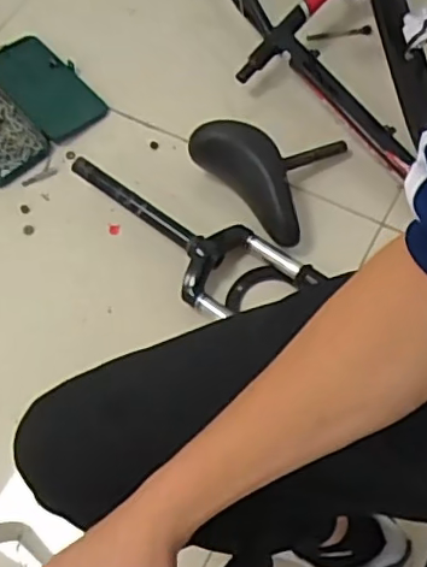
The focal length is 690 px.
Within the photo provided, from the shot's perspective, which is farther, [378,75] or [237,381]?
[378,75]

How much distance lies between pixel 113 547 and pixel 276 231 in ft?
2.210

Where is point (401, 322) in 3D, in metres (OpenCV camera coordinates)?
(0.097, 0.020, 0.360)

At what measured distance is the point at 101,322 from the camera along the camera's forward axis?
3.321 feet

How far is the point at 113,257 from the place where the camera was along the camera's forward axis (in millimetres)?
1055

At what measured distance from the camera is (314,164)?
3.533ft

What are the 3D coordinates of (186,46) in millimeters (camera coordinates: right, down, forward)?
(-56, -493, 1403)

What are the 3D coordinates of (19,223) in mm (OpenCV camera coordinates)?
(-309, -97, 1087)

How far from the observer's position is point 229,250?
1008 millimetres

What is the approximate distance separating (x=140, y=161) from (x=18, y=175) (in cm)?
20.3

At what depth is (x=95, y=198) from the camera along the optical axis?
1090mm

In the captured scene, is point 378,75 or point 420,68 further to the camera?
point 378,75

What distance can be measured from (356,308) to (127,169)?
0.784 m

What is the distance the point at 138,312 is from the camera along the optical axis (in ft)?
3.305

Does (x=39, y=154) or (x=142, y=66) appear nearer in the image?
(x=39, y=154)

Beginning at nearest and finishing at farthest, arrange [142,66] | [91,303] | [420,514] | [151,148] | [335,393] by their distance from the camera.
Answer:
[335,393] < [420,514] < [91,303] < [151,148] < [142,66]

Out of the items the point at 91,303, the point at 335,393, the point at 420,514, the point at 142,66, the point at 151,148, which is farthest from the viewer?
the point at 142,66

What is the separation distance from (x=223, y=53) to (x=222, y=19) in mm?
68

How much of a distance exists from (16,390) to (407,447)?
0.673 metres

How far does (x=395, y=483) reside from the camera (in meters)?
0.459

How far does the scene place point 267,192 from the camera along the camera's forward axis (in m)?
1.020

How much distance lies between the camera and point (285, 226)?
3.324 ft

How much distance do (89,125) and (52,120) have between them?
6.5cm
